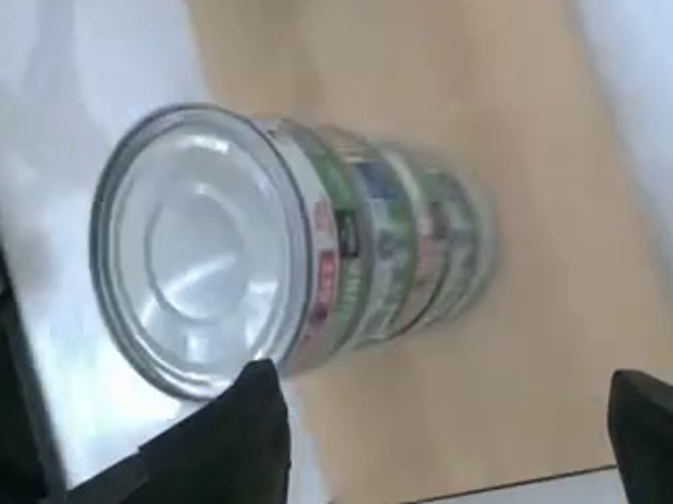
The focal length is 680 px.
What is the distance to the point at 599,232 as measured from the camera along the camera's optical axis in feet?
0.930

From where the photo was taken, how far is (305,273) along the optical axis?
0.174 meters

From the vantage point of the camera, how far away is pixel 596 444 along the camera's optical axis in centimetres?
28.4

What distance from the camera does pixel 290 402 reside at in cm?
36.9

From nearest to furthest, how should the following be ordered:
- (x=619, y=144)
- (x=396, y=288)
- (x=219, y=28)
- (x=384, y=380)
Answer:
(x=396, y=288)
(x=619, y=144)
(x=384, y=380)
(x=219, y=28)

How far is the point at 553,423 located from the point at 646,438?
0.723 ft

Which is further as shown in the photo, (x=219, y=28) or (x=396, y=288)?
(x=219, y=28)

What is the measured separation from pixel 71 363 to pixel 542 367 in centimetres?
37.5

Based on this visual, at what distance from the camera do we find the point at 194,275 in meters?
0.200

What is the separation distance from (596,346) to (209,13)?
10.90 inches

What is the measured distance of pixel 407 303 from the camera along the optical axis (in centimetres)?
22.5

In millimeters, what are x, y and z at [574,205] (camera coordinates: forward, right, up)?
(288, 104, 20)

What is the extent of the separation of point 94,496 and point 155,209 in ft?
0.481

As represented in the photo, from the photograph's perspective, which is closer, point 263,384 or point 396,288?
point 263,384

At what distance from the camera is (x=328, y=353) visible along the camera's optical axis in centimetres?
19.6

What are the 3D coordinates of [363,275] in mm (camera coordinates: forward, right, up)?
(192, 8, -7)

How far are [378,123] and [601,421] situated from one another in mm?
176

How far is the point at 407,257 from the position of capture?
21.7 centimetres

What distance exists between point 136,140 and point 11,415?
0.451 meters

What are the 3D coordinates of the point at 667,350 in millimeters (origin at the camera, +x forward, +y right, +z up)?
(269, 138, -41)

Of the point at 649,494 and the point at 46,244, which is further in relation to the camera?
the point at 46,244

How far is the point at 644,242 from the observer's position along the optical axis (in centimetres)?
27.5

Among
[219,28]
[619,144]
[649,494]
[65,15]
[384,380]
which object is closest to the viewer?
[649,494]
